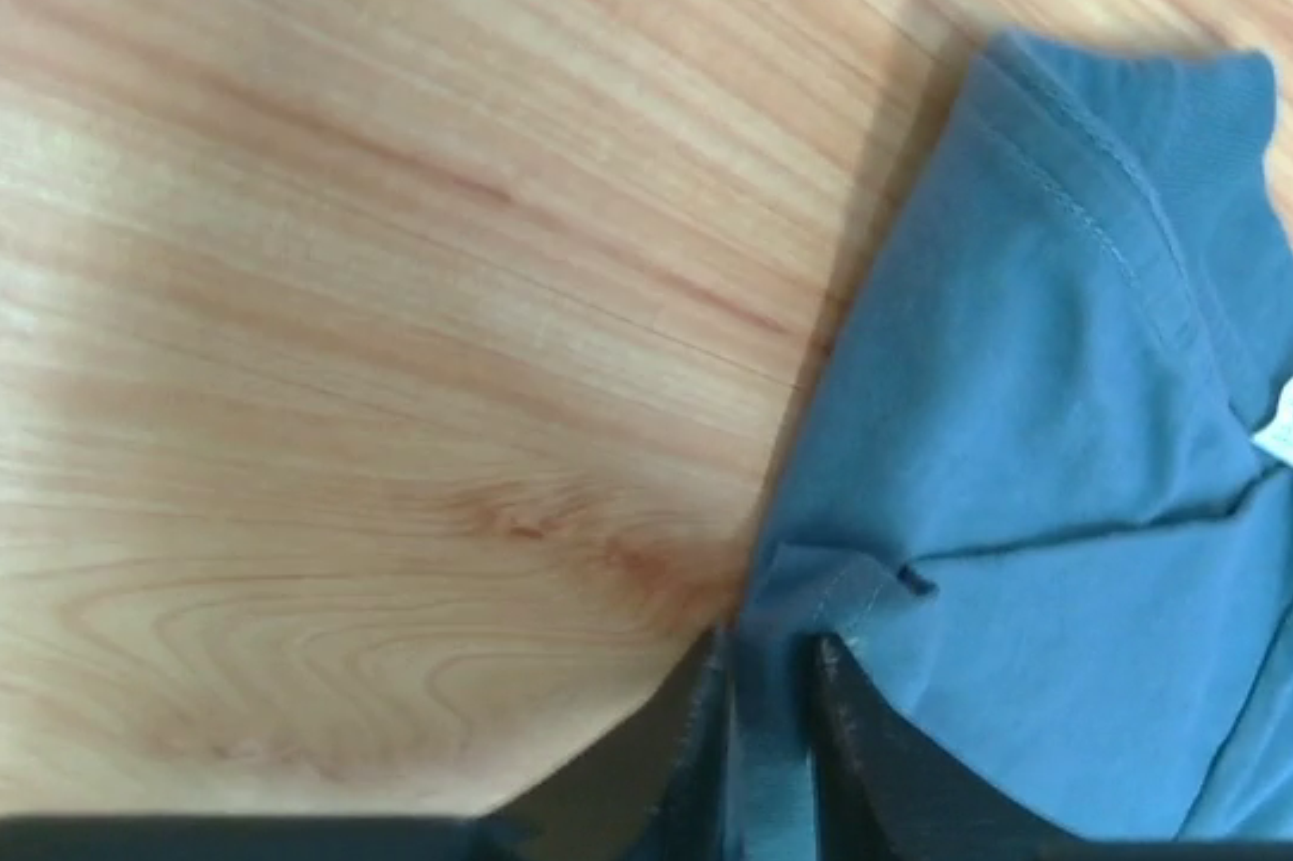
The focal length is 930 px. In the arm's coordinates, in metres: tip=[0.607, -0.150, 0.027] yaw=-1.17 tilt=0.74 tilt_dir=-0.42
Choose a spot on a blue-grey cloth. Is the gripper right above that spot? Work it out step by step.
Blue-grey cloth: pixel (1153, 623)
Going straight down, the gripper lands at: (767, 652)
Offset right in the picture ≈ 0.097 m
Offset up in the picture ≈ -0.020 m (measured parallel to the ground, though from here the point appears above the landing spot)
Picture right, in the arm's axes = (cos(yaw), sin(yaw)) = (cos(-1.17), sin(-1.17)) = (0.390, -0.921)
Picture up, in the arm's axes = (-sin(yaw), cos(yaw)) = (0.921, 0.390)
Move = offset right × picture right + offset up × picture up = 0.097 × (0.390, -0.921) + (-0.020) × (0.921, 0.390) = (0.019, -0.097) m
Goal = tip + move = (0.607, -0.150) + (0.019, -0.097) = (0.626, -0.247) m
Distance to move = √(0.019² + (-0.097)²) = 0.099 m
Lined up (within 0.02 m)? 0.099 ≥ 0.02, so no
